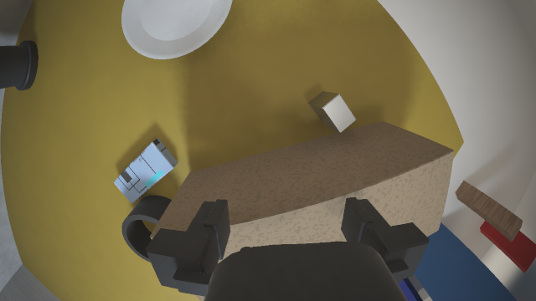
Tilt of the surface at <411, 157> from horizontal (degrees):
90
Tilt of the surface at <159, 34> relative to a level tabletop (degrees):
1
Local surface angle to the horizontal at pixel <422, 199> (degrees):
0
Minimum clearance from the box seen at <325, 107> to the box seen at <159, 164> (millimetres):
170
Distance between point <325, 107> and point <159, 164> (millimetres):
191
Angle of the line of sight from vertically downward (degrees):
19
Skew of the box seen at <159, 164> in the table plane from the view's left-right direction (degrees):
35
